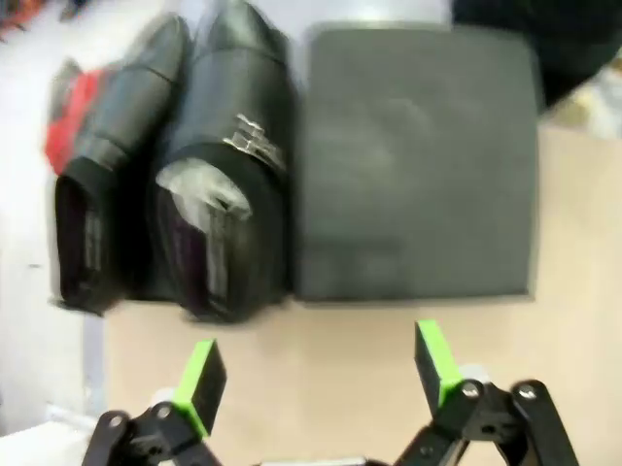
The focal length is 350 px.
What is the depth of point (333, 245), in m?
0.293
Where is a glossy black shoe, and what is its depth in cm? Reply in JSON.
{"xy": [221, 174], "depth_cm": 20.1}
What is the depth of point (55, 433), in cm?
112.7
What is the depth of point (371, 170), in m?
0.285
